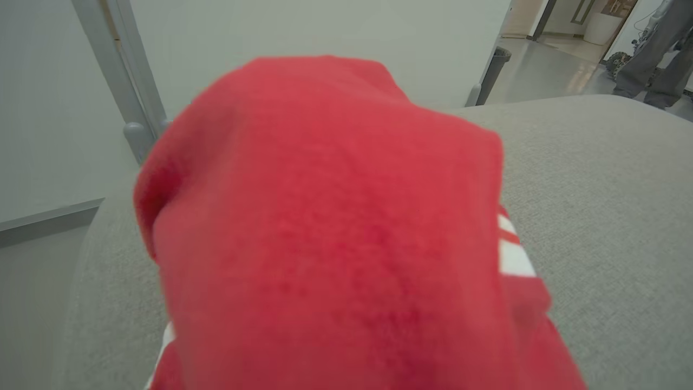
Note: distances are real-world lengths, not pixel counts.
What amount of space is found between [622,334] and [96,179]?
2.689 ft

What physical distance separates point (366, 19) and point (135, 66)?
1.587 ft

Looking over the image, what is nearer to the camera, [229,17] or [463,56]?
[229,17]

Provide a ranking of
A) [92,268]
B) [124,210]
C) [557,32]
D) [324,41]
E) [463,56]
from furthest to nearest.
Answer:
[557,32], [463,56], [324,41], [124,210], [92,268]

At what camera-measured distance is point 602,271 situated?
0.20 m

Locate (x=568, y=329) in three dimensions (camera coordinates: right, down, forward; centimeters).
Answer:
(14.0, 8.4, 16.1)

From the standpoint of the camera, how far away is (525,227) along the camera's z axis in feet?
0.73

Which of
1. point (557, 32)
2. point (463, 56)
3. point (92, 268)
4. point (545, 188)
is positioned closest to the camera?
point (92, 268)

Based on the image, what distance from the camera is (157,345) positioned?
0.474ft

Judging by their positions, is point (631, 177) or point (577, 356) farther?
point (631, 177)

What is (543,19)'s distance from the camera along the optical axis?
2953 mm

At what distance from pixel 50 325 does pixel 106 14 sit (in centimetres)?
54.2

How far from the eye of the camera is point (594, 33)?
10.238 ft

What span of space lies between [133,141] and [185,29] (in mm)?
247

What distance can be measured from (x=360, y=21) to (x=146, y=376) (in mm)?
694

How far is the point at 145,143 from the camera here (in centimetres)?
54.3

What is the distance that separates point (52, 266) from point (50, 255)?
3.4cm

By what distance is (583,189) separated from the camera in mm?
273

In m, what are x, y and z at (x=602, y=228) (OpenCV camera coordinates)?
(0.232, 0.030, 0.231)

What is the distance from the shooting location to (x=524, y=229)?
0.22 metres

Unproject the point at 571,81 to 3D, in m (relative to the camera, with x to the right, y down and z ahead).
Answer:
(1.833, -0.926, 2.075)

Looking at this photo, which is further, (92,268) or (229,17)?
(229,17)

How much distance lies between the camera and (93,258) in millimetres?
198
